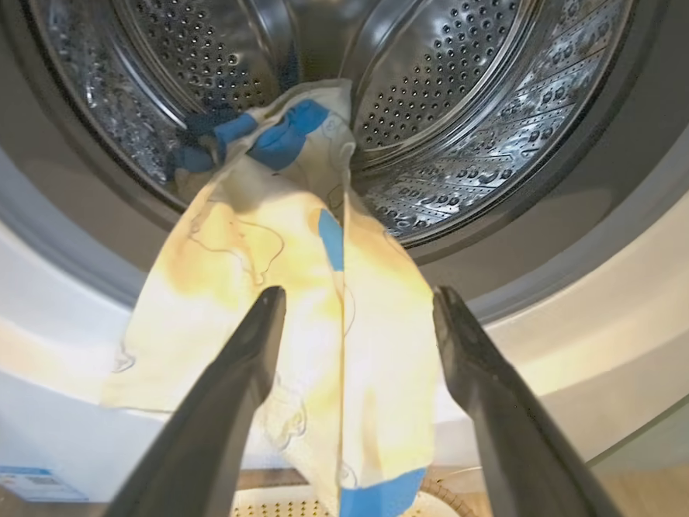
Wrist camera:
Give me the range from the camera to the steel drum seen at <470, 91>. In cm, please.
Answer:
47.5
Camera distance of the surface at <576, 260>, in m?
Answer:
0.199
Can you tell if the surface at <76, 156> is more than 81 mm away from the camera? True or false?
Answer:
true
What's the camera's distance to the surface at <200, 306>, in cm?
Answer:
21.4
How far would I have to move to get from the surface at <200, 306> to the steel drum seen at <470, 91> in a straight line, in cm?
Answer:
43.2
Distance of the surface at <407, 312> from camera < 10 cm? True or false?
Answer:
false
